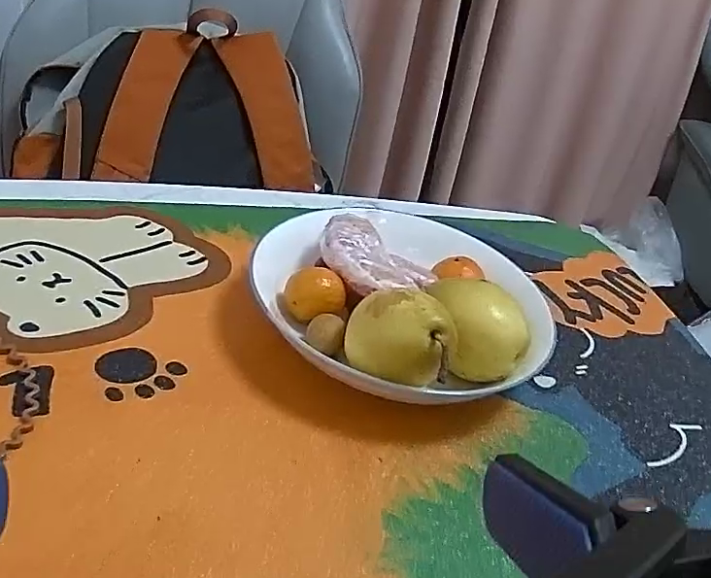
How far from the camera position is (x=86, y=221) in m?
0.547

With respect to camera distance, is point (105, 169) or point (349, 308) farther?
point (105, 169)

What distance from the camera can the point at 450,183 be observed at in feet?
6.428

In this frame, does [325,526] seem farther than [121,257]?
No

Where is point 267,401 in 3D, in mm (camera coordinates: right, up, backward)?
(-51, -67, -422)

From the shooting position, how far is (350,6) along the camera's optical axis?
5.377 feet

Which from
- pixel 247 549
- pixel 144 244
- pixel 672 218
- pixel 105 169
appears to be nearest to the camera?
pixel 247 549

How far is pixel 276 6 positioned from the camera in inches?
36.48

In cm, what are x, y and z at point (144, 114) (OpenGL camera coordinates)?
(-24.4, 20.6, -80.5)

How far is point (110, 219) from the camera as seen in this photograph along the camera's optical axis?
555mm

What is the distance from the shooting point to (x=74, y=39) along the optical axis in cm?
86.0

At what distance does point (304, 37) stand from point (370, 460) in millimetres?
682

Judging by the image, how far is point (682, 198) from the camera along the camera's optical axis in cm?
211.0

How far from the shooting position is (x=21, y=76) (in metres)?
0.828

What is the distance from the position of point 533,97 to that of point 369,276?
158.2cm

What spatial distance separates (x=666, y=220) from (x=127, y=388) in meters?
2.086

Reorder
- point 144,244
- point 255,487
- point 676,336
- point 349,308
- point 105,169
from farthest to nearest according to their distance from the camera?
point 105,169 > point 676,336 > point 144,244 > point 349,308 > point 255,487

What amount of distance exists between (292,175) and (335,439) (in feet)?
1.639

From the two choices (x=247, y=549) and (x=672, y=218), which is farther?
(x=672, y=218)

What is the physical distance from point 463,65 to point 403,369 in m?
1.536

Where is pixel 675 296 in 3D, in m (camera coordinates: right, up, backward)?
(0.986, -0.024, -2.065)

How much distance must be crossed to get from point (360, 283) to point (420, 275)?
0.170 feet

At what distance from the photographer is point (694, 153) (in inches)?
80.97
